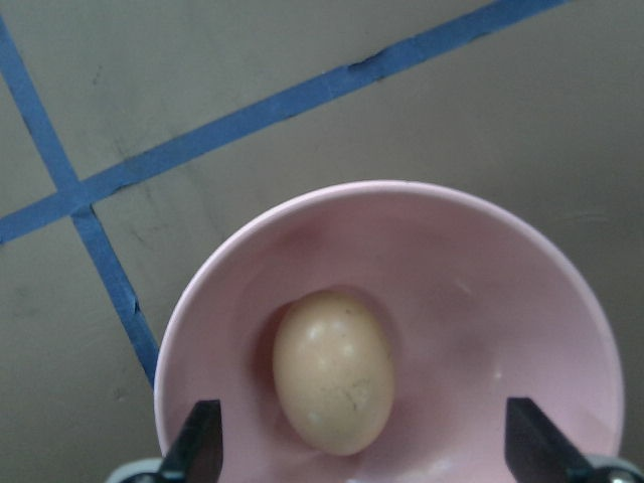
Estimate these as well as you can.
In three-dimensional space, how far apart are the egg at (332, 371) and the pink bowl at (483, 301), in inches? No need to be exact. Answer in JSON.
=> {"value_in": 2}
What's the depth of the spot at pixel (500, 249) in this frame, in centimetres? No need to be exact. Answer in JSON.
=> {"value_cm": 14}
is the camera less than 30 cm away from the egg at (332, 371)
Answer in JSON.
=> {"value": true}
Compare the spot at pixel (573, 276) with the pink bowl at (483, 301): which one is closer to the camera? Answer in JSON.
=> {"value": "spot at pixel (573, 276)"}
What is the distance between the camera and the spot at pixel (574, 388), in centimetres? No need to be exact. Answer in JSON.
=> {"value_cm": 14}
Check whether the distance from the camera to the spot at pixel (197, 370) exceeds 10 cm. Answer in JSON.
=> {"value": true}
